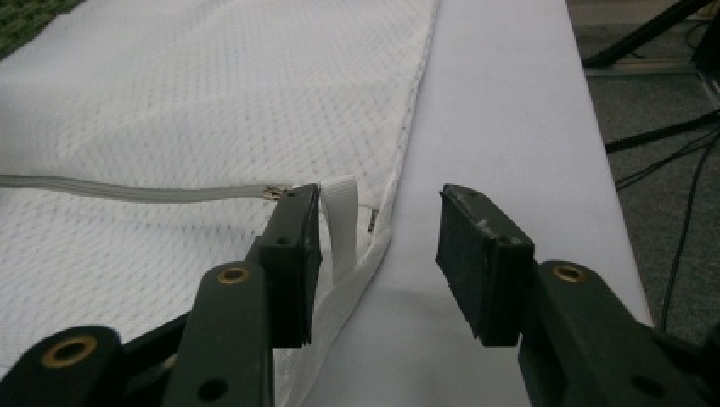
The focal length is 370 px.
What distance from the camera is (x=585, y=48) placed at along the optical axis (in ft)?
4.339

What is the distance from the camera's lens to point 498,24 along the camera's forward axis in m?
0.227

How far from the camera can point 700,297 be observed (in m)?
0.770

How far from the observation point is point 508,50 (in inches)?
8.24

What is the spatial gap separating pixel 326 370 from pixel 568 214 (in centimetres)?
10.3

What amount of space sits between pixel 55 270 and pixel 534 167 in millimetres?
213

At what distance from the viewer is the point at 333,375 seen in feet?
0.375

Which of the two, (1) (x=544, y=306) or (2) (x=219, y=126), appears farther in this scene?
(2) (x=219, y=126)

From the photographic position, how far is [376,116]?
191 mm

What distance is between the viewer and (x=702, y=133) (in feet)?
3.324

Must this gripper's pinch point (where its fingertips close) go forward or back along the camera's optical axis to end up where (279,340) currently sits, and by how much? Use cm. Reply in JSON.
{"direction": "back", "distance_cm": 3.9}

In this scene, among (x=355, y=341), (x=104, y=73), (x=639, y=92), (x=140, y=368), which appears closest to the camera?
(x=140, y=368)

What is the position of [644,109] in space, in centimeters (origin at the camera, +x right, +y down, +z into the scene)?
(85.3, -28.1, 109.5)

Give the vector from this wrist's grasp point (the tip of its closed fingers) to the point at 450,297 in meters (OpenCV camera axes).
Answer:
(0.023, 0.026, 0.015)

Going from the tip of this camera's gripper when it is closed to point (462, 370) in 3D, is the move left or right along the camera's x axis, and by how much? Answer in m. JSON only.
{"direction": "right", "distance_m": 0.023}

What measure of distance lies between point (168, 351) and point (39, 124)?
239 millimetres

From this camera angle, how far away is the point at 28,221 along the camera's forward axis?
0.181 m

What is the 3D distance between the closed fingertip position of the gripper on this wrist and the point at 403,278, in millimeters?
32

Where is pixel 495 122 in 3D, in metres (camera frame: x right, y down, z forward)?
(0.064, -0.038, 0.175)

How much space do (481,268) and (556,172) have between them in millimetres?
100

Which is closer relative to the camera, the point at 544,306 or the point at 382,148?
the point at 544,306

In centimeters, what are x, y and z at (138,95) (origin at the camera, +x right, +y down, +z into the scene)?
(-14.8, -7.2, 24.6)

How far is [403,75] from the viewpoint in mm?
209

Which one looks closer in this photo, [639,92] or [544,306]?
[544,306]

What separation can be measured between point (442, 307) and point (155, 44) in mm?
302

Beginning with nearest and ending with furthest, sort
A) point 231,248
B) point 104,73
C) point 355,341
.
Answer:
point 355,341 → point 231,248 → point 104,73

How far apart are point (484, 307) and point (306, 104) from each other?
0.161 m
